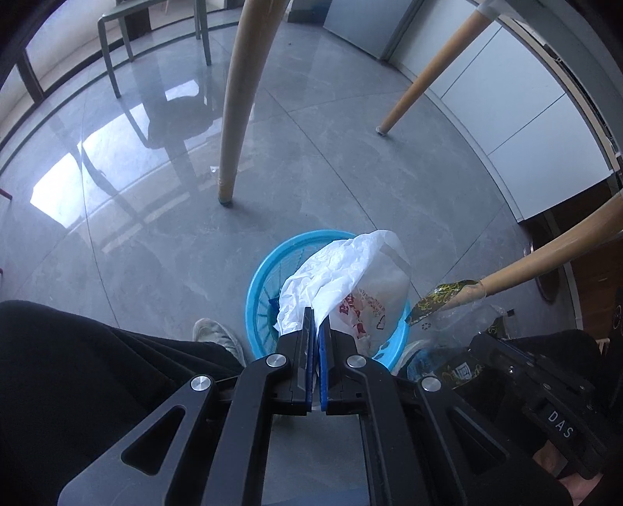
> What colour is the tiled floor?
Grey
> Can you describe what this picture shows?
A black gripper holds a white plastic bag over a round blue basket on a shiny tiled floor, with wooden furniture legs, white cabinets and a person's dark-clothed legs around it.
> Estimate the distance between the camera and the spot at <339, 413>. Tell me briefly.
Somewhere near 65 millimetres.
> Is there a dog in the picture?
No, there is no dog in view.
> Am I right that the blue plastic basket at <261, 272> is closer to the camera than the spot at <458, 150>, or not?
Yes.
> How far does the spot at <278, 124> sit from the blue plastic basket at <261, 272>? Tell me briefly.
Straight line: 587 millimetres.
